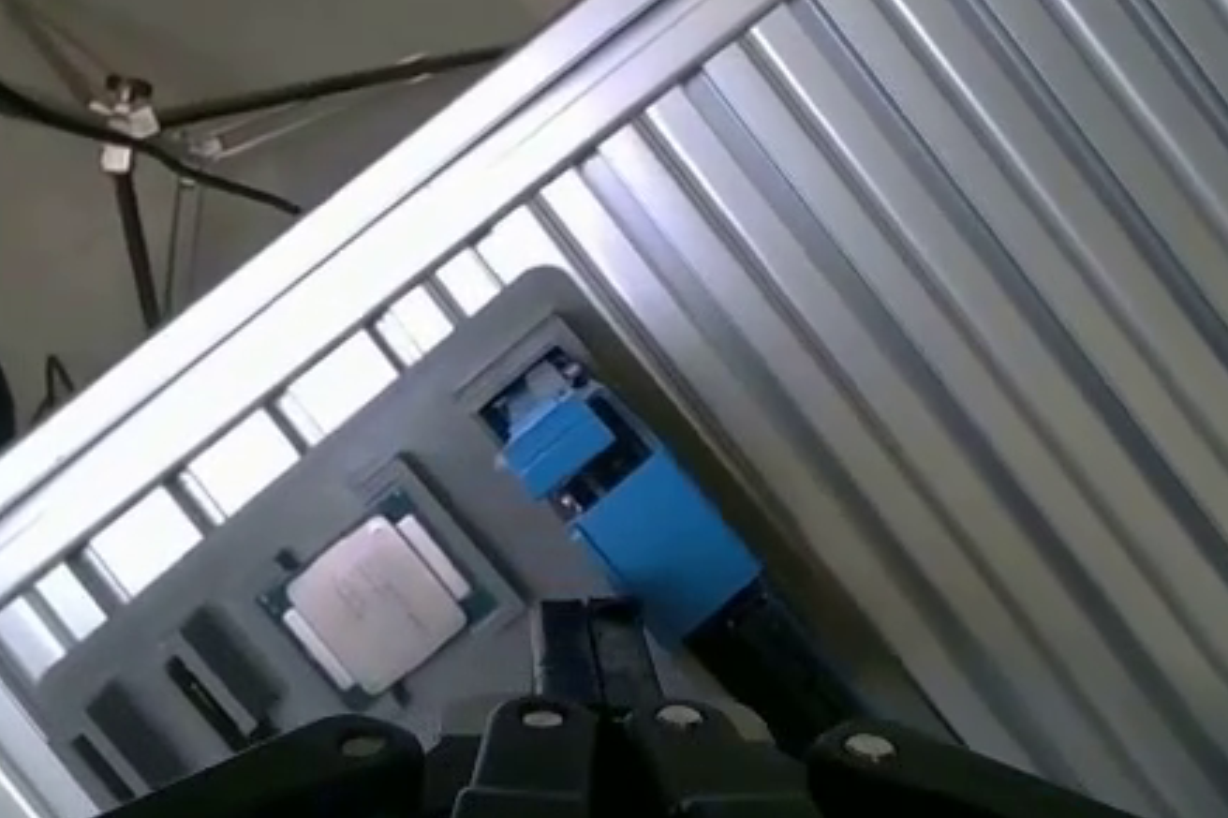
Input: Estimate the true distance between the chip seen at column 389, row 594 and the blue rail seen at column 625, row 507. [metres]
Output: They're about 0.155 metres apart.
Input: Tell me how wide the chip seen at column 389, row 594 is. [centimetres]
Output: It measures about 4.3 centimetres.
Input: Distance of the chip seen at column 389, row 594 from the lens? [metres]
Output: I'd say 0.319 metres.
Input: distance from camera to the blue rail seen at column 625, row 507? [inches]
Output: It's roughly 7.2 inches from the lens.
